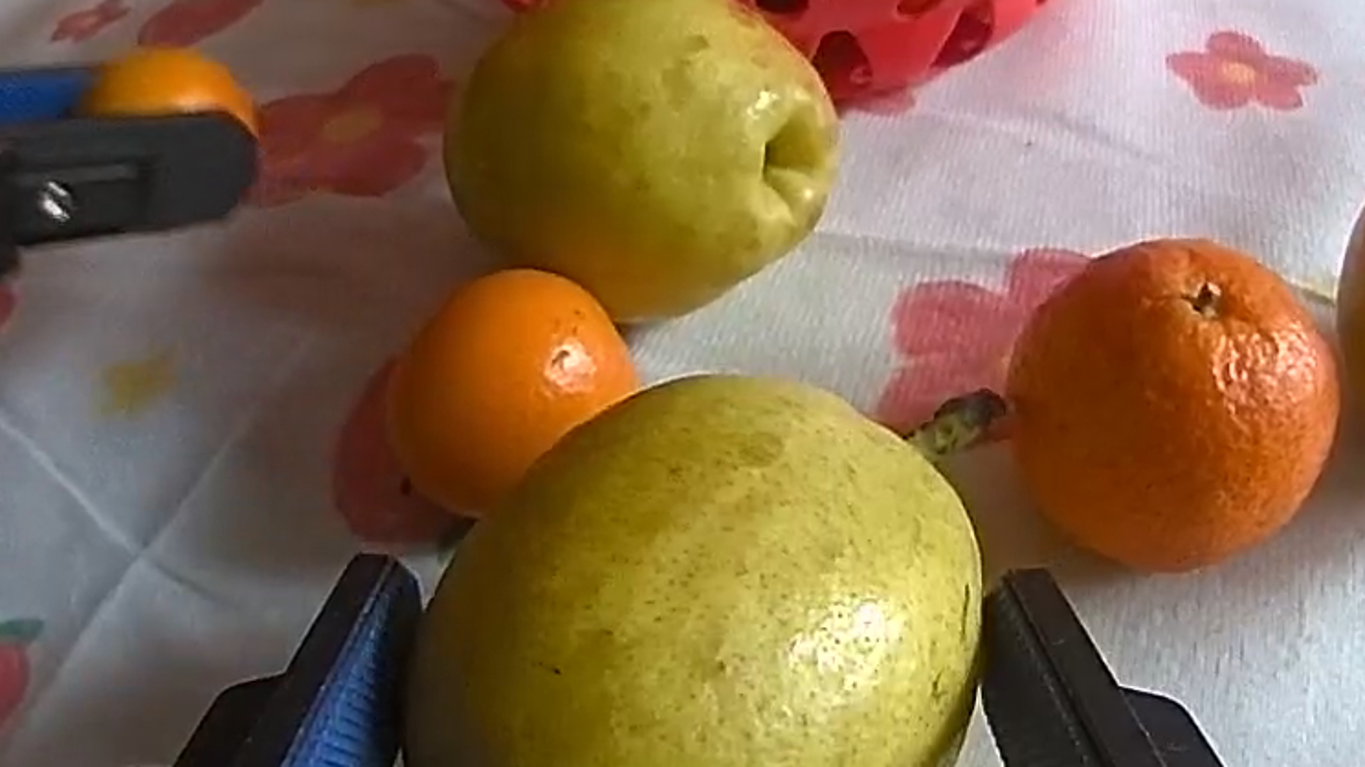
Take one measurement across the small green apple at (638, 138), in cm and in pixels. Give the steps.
Physical span ~ 5.7 cm
Edge pixels: (491, 44), (798, 241)
Span in the image = sqrt((798 - 491)**2 + (241 - 44)**2) = 365 px
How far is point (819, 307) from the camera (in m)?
0.20
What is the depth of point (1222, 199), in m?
0.20
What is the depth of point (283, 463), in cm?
18.5
